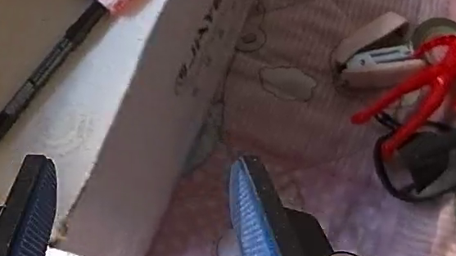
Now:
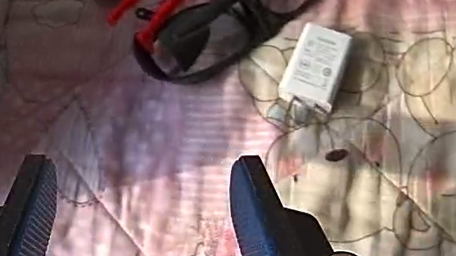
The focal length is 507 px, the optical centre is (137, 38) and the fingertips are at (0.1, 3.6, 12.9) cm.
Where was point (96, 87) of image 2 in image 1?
[317, 178]
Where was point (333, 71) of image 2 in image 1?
out of view
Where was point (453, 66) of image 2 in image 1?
out of view
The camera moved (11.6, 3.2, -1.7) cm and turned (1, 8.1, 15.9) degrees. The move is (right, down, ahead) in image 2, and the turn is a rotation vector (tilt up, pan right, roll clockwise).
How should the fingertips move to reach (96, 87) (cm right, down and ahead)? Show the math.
In image 1: (317, 178)
Lens distortion: too large to triangulate
Depth ≈ 32.0 cm
Right of the camera = (x - centre x) × depth / focal length = (96 - 137) × 32.0 / 507 = -2.6 cm
Down from the camera = (y - centre y) × depth / focal length = (87 - 38) × 32.0 / 507 = 3.1 cm
From the fingertips = (right, down, depth) - fingertips = (-2.6, 3.1, 32.0) - (0.1, 3.6, 12.9) = (-2.7, -0.5, 19.1) cm
Between the fingers? no
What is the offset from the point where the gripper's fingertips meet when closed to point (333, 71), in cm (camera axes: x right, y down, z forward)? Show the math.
In image 1: out of view, so can't triangulate
Depth ≈ 25.9 cm
Right of the camera ≈ 10.6 cm
Down from the camera ≈ 1.8 cm
From the fingertips = (right, down, depth) - fingertips = (10.6, 1.8, 25.9) - (0.1, 3.6, 12.9) = (10.5, -1.8, 13.0) cm
Between the fingers? no
